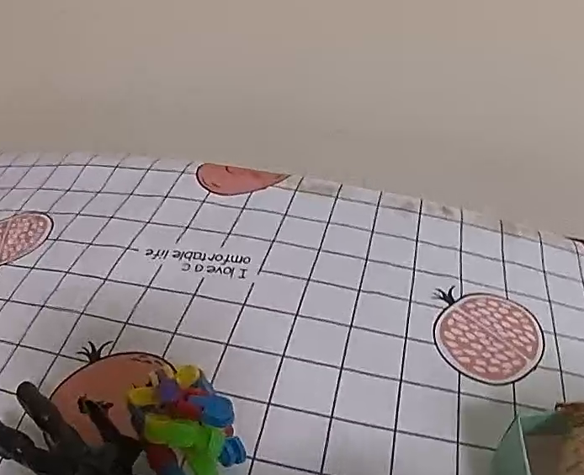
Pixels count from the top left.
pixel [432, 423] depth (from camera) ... 22 cm
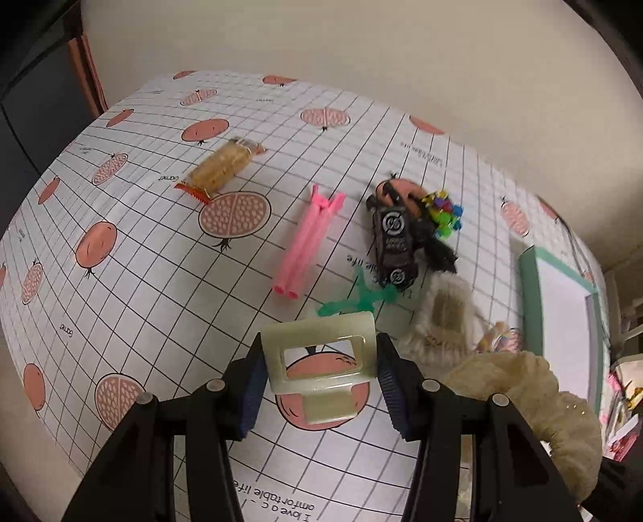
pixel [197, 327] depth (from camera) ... 18 cm
